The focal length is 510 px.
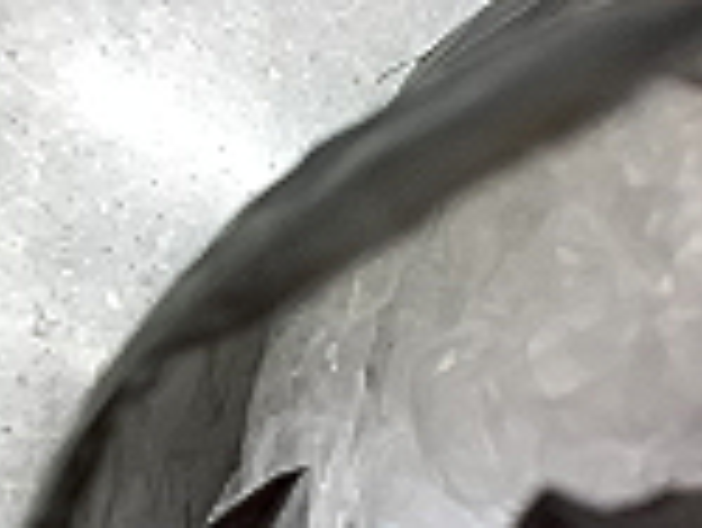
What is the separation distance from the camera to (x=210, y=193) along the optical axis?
250 mm

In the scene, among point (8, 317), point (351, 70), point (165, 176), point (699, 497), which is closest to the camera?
point (699, 497)

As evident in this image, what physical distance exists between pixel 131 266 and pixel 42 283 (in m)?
0.033

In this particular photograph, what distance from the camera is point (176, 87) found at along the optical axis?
0.833 ft

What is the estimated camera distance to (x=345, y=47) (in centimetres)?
30.1

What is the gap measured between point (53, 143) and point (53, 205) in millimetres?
28

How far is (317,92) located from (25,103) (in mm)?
137

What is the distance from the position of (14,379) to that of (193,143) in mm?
125

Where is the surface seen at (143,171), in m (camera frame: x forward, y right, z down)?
(0.239, -0.094, -0.042)

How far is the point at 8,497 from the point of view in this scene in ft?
0.636

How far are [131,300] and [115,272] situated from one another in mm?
14

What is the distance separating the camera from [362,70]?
0.303 meters

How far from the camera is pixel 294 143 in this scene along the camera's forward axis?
10.80 inches

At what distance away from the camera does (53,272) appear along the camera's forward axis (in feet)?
0.707

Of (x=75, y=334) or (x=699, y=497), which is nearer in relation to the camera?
(x=699, y=497)

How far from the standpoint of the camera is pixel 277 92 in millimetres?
276

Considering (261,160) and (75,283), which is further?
(261,160)

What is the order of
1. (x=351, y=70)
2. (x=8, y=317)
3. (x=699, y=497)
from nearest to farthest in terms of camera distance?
(x=699, y=497), (x=8, y=317), (x=351, y=70)

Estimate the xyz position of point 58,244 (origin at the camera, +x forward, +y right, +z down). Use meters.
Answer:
(0.218, -0.120, -0.008)

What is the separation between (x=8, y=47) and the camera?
22.6cm

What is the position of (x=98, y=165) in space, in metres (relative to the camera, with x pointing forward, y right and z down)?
(0.231, -0.111, -0.043)

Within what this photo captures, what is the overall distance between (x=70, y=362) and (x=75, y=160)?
86mm
